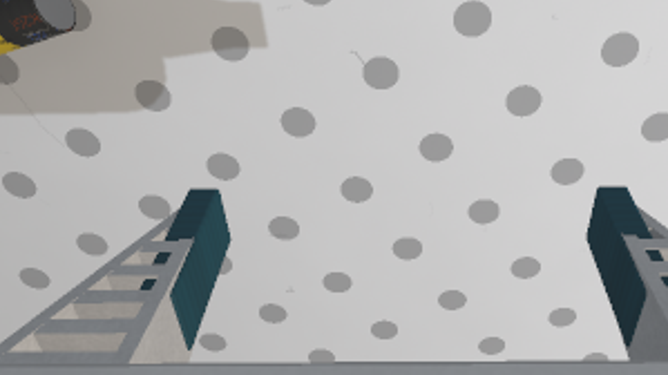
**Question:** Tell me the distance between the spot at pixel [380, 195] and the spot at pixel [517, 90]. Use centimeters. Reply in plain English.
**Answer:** distance from the spot at pixel [380, 195] to the spot at pixel [517, 90] is roughly 7.1 cm

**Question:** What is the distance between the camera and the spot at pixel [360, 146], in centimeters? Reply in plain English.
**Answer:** The distance between the lens and the spot at pixel [360, 146] is 22.4 cm.

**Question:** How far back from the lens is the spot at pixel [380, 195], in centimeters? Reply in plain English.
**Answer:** The distance from the camera to the spot at pixel [380, 195] is 23.7 cm.

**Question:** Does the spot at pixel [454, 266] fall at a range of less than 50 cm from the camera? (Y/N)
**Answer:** Y

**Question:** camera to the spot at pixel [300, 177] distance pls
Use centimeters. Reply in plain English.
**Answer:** The distance between the lens and the spot at pixel [300, 177] is 23.6 cm.

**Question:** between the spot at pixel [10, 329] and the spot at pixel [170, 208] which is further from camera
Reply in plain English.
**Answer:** Of the spot at pixel [10, 329] and the spot at pixel [170, 208], the camera is farther from the spot at pixel [10, 329].

